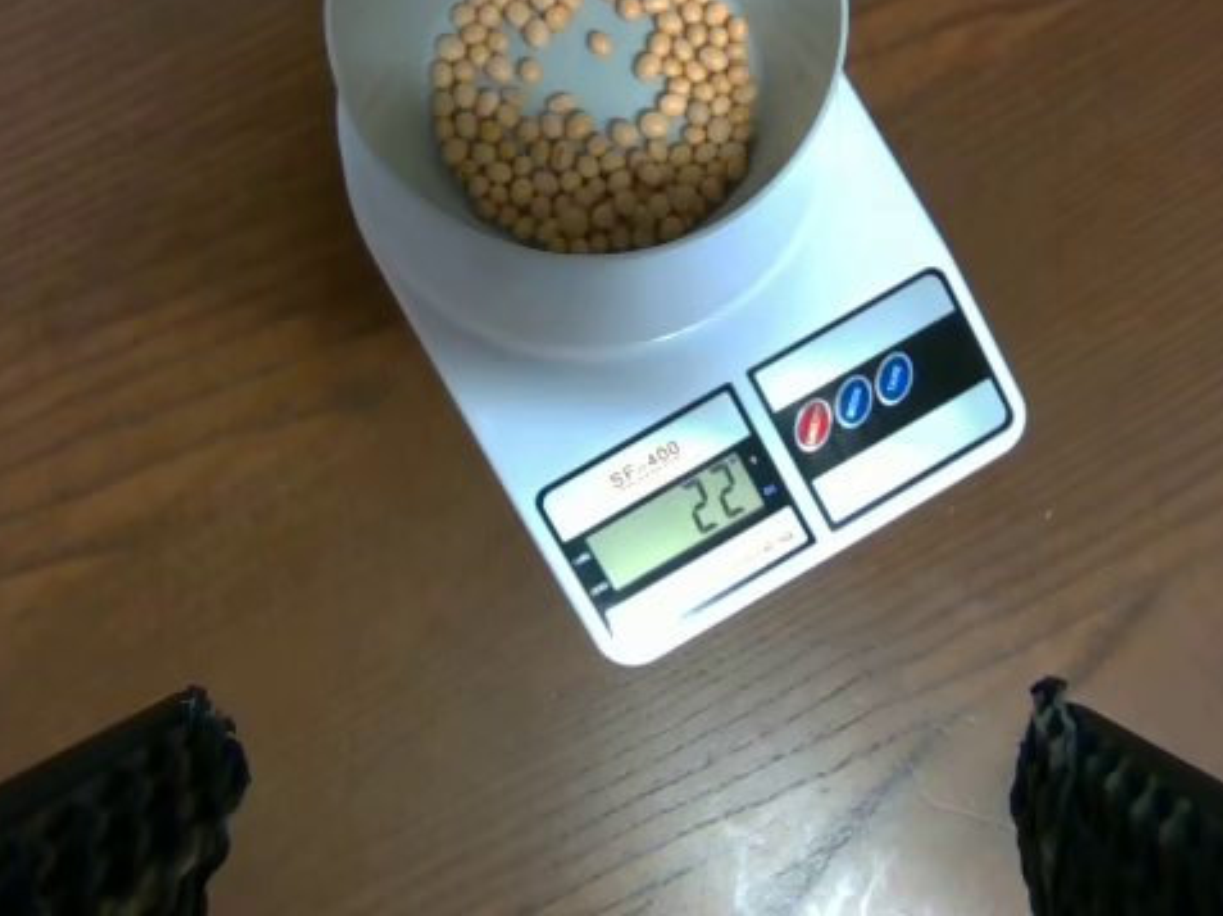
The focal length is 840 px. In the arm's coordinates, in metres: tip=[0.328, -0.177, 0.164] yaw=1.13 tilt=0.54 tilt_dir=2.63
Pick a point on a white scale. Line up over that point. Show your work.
White scale: pixel (703, 458)
Going straight down, the gripper lands at: (605, 611)
Error right in the picture: about 0.029 m
Error up in the picture: about 0.047 m
Picture right, in the arm's axes = (cos(yaw), sin(yaw)) = (cos(1.13), sin(1.13)) = (0.427, 0.904)
Picture up, in the arm's axes = (-sin(yaw), cos(yaw)) = (-0.904, 0.427)
Move = error right * picture right + error up * picture up = 0.029 * (0.427, 0.904) + 0.047 * (-0.904, 0.427) = (-0.030, 0.046) m
Target = tip + move = (0.328, -0.177) + (-0.030, 0.046) = (0.298, -0.131) m
Distance to move = sqrt((-0.030)^2 + 0.046^2) = 0.055 m
Lined up already (within 0.02 m)? 0.055 >= 0.02, so no
